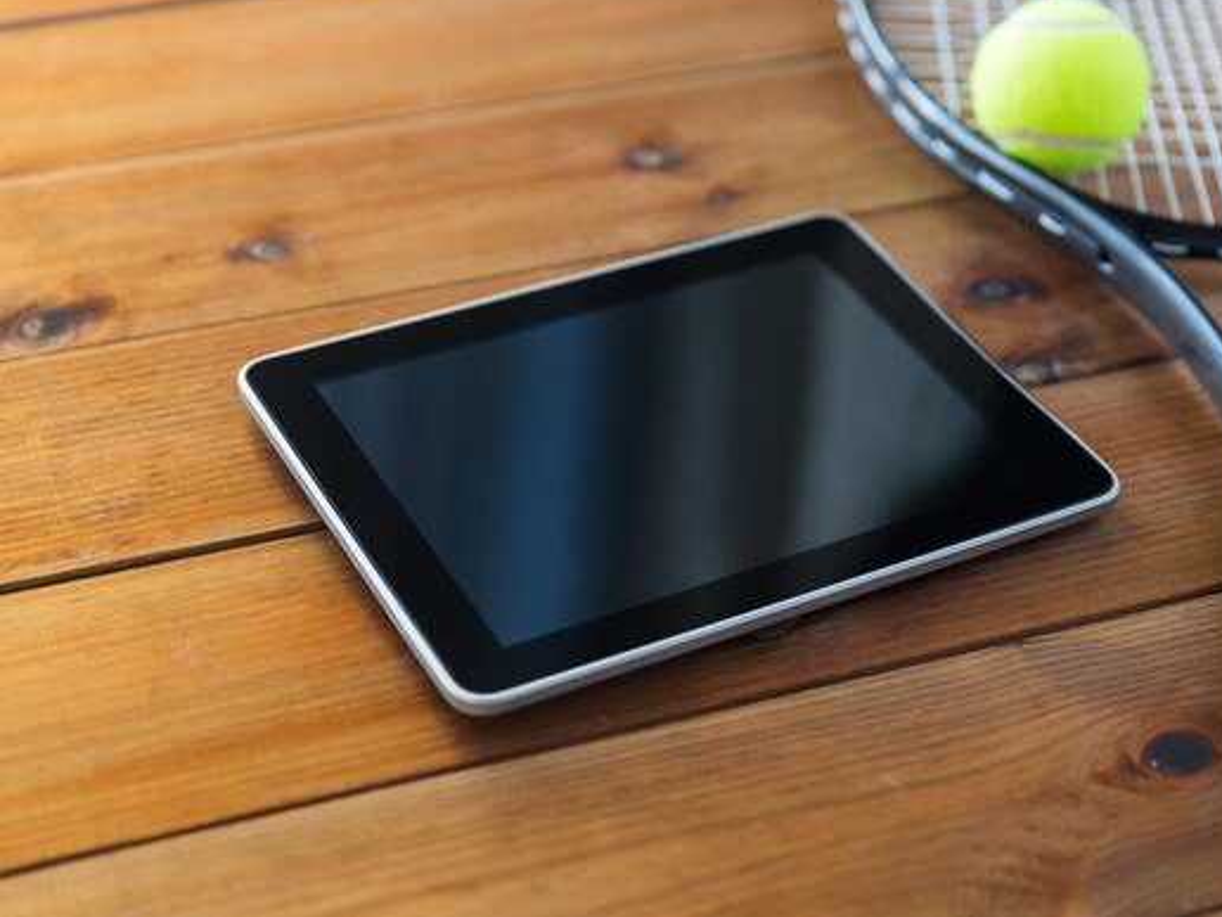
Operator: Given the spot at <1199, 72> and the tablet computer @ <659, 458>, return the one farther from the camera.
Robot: the spot at <1199, 72>
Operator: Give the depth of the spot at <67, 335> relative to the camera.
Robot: 40.0 in
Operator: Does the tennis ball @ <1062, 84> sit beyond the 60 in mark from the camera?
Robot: no
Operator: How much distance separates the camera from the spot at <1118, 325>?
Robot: 40.9 in
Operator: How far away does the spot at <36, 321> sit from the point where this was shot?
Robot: 40.2 in
